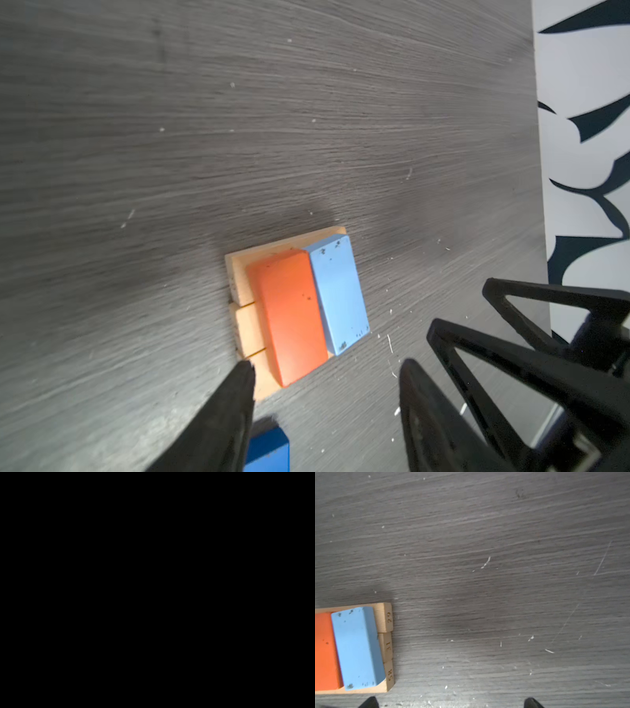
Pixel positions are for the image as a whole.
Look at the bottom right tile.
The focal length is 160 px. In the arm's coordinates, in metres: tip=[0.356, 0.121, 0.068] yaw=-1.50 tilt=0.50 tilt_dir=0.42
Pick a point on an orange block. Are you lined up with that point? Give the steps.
Orange block: pixel (319, 651)
Spot straight below the gripper: (462, 671)
Error right in the image ≈ -0.116 m
Error up in the image ≈ 0.018 m
Image right, in the arm's axes = (cos(yaw), sin(yaw)) = (cos(-1.50), sin(-1.50)) = (0.071, -0.997)
Image up, in the arm's axes = (-sin(yaw), cos(yaw)) = (0.997, 0.071)
Move = error right * image right + error up * image up = -0.116 * (0.071, -0.997) + 0.018 * (0.997, 0.071) = (0.010, 0.117) m
New position = tip + move = (0.356, 0.121) + (0.010, 0.117) = (0.366, 0.238) m
Length of the move = sqrt(0.010^2 + 0.117^2) = 0.117 m
Lined up (within 0.02 m)? 0.117 >= 0.02, so no
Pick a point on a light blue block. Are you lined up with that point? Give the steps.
Light blue block: pixel (357, 647)
Spot straight below the gripper: (462, 671)
Error right in the image ≈ -0.082 m
Error up in the image ≈ 0.023 m
Image right, in the arm's axes = (cos(yaw), sin(yaw)) = (cos(-1.50), sin(-1.50)) = (0.071, -0.997)
Image up, in the arm's axes = (-sin(yaw), cos(yaw)) = (0.997, 0.071)
Move = error right * image right + error up * image up = -0.082 * (0.071, -0.997) + 0.023 * (0.997, 0.071) = (0.017, 0.083) m
New position = tip + move = (0.356, 0.121) + (0.017, 0.083) = (0.373, 0.204) m
Length of the move = sqrt(0.017^2 + 0.083^2) = 0.085 m
Lined up (within 0.02 m)? 0.085 >= 0.02, so no
